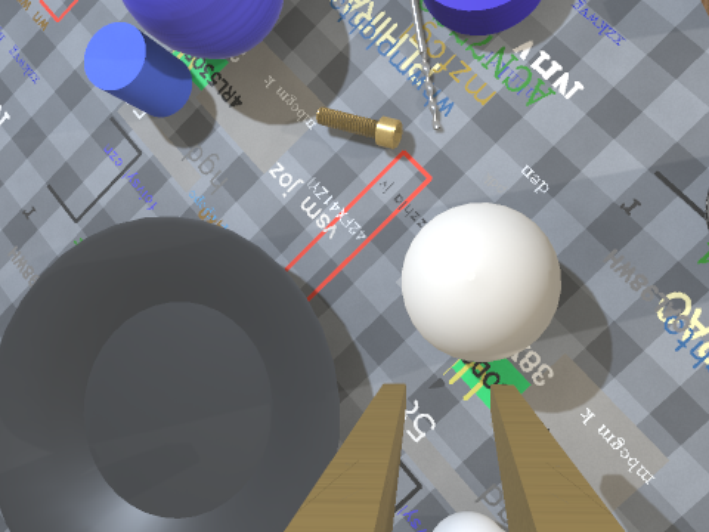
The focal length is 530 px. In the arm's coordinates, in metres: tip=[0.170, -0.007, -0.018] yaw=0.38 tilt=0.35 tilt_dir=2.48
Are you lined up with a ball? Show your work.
Ball: pixel (480, 281)
Spot straight below the gripper: (474, 371)
Offset right in the picture ≈ 0.008 m
Offset up in the picture ≈ 0.033 m
Picture right, in the arm's axes = (cos(yaw), sin(yaw)) = (cos(0.38), sin(0.38)) = (0.929, 0.371)
Picture up, in the arm's axes = (-sin(yaw), cos(yaw)) = (-0.371, 0.929)
Move = offset right × picture right + offset up × picture up = 0.008 × (0.929, 0.371) + 0.033 × (-0.371, 0.929) = (-0.005, 0.034) m
New position = tip + move = (0.170, -0.007) + (-0.005, 0.034) = (0.165, 0.027) m
Distance to move = √((-0.005)² + 0.034²) = 0.034 m
Lined up (within 0.02 m)? 0.034 ≥ 0.02, so no
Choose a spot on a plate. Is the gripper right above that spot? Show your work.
Plate: pixel (161, 387)
Spot straight below the gripper: (474, 371)
Offset right in the picture ≈ -0.141 m
Offset up in the picture ≈ -0.010 m
Picture right, in the arm's axes = (cos(yaw), sin(yaw)) = (cos(0.38), sin(0.38)) = (0.929, 0.371)
Picture up, in the arm's axes = (-sin(yaw), cos(yaw)) = (-0.371, 0.929)
Move = offset right × picture right + offset up × picture up = -0.141 × (0.929, 0.371) + (-0.010) × (-0.371, 0.929) = (-0.127, -0.062) m
New position = tip + move = (0.170, -0.007) + (-0.127, -0.062) = (0.043, -0.069) m
Distance to move = √((-0.127)² + (-0.062)²) = 0.141 m
Lined up (within 0.02 m)? 0.141 ≥ 0.02, so no
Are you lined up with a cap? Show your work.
Cap: pixel (138, 70)
Spot straight below the gripper: (474, 371)
Offset right in the picture ≈ -0.140 m
Offset up in the picture ≈ 0.125 m
Picture right, in the arm's axes = (cos(yaw), sin(yaw)) = (cos(0.38), sin(0.38)) = (0.929, 0.371)
Picture up, in the arm's axes = (-sin(yaw), cos(yaw)) = (-0.371, 0.929)
Move = offset right × picture right + offset up × picture up = -0.140 × (0.929, 0.371) + 0.125 × (-0.371, 0.929) = (-0.176, 0.064) m
New position = tip + move = (0.170, -0.007) + (-0.176, 0.064) = (-0.006, 0.057) m
Distance to move = √((-0.176)² + 0.064²) = 0.187 m
Lined up (within 0.02 m)? 0.187 ≥ 0.02, so no
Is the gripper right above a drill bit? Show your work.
Drill bit: pixel (424, 61)
Spot straight below the gripper: (474, 371)
Offset right in the picture ≈ -0.022 m
Offset up in the picture ≈ 0.133 m
Picture right, in the arm's axes = (cos(yaw), sin(yaw)) = (cos(0.38), sin(0.38)) = (0.929, 0.371)
Picture up, in the arm's axes = (-sin(yaw), cos(yaw)) = (-0.371, 0.929)
Move = offset right × picture right + offset up × picture up = -0.022 × (0.929, 0.371) + 0.133 × (-0.371, 0.929) = (-0.070, 0.115) m
New position = tip + move = (0.170, -0.007) + (-0.070, 0.115) = (0.100, 0.108) m
Distance to move = √((-0.070)² + 0.115²) = 0.135 m
Lined up (within 0.02 m)? 0.135 ≥ 0.02, so no
